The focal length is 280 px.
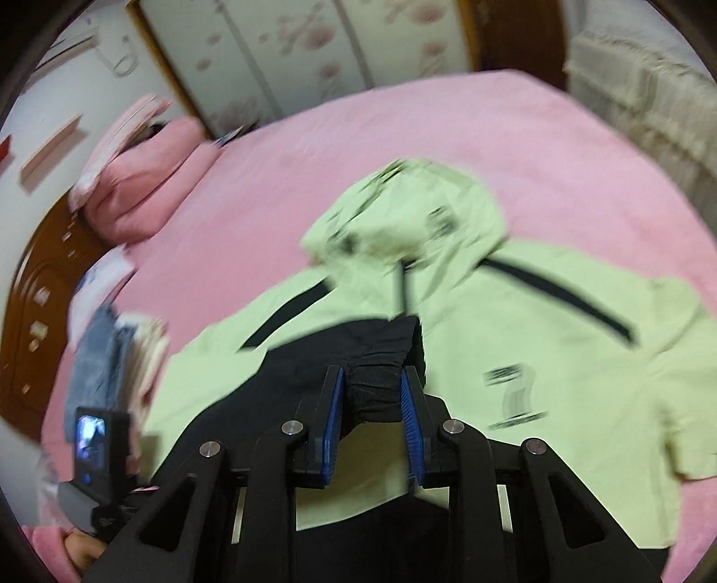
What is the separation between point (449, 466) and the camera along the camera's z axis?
6.8 cm

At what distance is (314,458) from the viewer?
7.2 centimetres

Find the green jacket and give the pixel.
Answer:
(516, 323)

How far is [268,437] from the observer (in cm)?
7.6

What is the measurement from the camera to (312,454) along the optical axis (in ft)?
0.24
